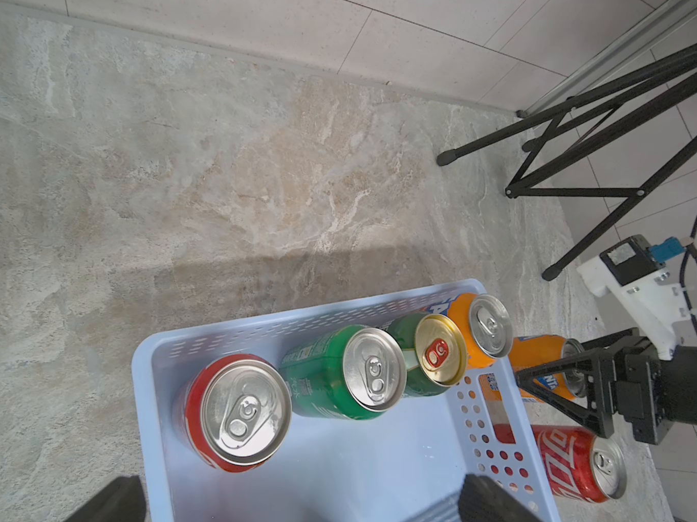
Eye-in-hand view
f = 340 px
From the fingertips, the distance to the bright green can seen at (343, 374) comes to 13.1 cm.
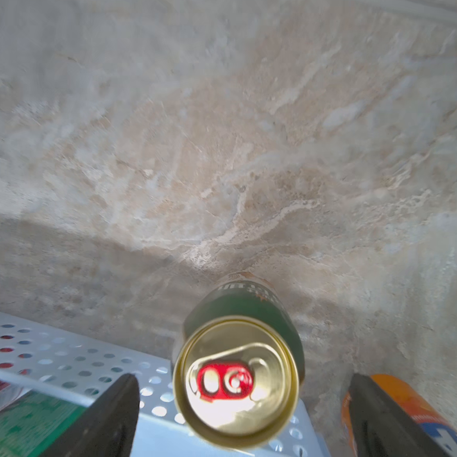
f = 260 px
From the fingertips, the distance to the green Sprite can seen at (237, 355) comes to 2.0 cm.
